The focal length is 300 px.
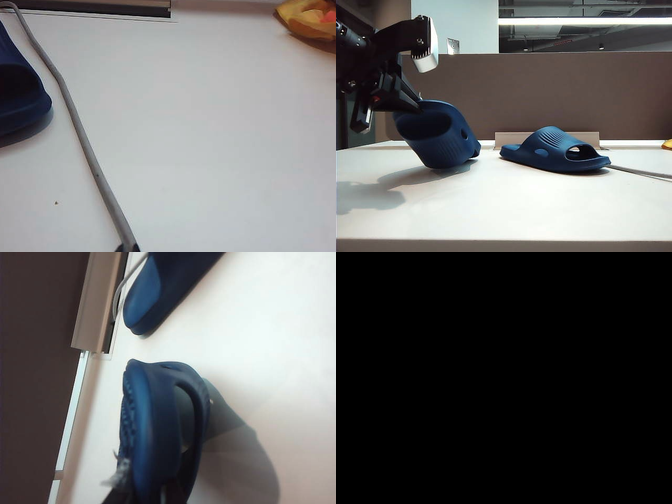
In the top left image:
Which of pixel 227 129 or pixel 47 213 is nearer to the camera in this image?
pixel 47 213

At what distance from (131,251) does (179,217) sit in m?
0.046

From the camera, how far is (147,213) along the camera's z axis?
8.87 inches

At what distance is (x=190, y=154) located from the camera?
10.89 inches

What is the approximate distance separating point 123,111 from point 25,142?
9.8 centimetres

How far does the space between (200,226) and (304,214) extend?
0.082 meters

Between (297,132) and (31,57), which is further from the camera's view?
(31,57)

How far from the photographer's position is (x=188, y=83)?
1.210 feet

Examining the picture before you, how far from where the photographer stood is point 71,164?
257 mm

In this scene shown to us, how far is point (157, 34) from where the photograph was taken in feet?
1.556

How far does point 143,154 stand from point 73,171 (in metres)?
0.061

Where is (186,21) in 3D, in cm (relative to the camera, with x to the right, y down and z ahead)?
(3.2, -17.7, 52.1)

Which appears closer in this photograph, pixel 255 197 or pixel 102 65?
pixel 255 197

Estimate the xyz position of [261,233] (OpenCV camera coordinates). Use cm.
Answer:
(6.7, 7.7, 22.0)

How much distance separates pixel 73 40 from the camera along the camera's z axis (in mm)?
440

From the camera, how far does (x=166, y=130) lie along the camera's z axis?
11.79 inches

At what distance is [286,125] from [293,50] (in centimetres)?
18.9

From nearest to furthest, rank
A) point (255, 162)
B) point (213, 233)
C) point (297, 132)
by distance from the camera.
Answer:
point (213, 233) < point (255, 162) < point (297, 132)

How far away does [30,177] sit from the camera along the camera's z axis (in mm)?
242

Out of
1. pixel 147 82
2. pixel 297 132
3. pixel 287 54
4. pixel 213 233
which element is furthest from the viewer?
pixel 287 54

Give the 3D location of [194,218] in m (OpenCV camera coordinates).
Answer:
(0.020, 0.069, 0.225)

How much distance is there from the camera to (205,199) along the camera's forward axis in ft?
0.785

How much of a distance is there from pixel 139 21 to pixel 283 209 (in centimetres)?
38.9
